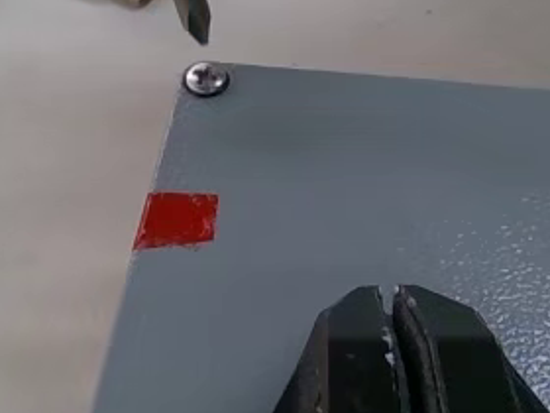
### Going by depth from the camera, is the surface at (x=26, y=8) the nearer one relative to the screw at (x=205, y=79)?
no

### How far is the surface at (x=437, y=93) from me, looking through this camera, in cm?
12.5 cm

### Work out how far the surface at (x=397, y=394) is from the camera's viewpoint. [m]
0.071 m

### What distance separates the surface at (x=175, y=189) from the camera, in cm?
11.6 cm

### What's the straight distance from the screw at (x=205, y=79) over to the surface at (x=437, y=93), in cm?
3.7 cm

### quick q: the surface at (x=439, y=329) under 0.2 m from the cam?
yes

